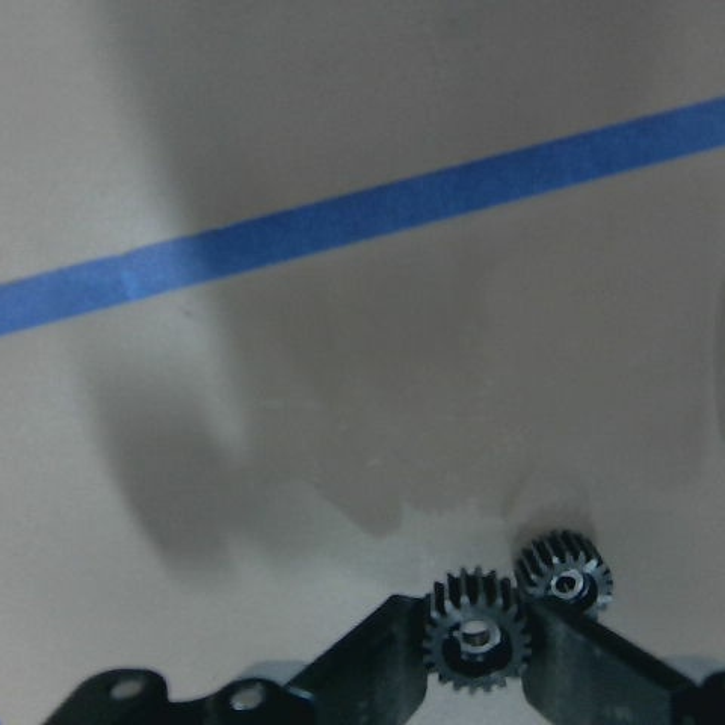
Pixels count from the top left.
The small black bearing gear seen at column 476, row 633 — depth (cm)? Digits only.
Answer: 14.1
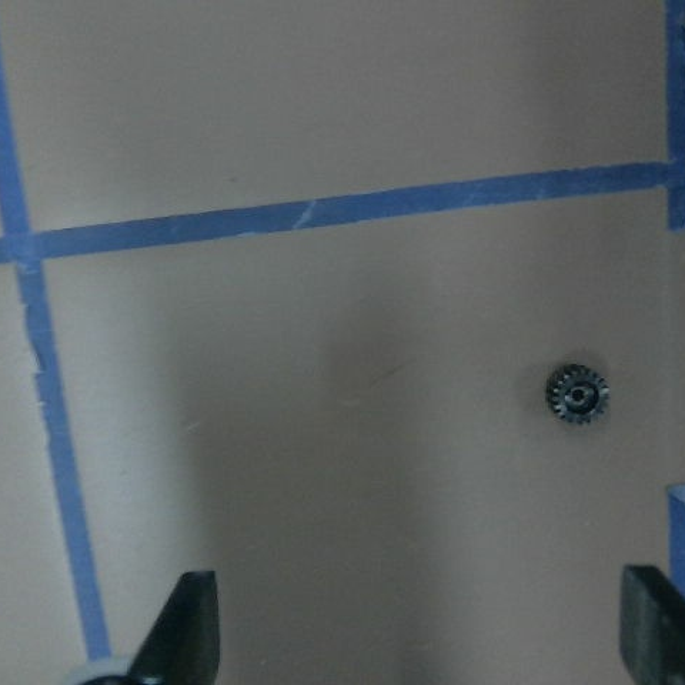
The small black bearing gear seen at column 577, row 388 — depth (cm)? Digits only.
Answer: 25.6
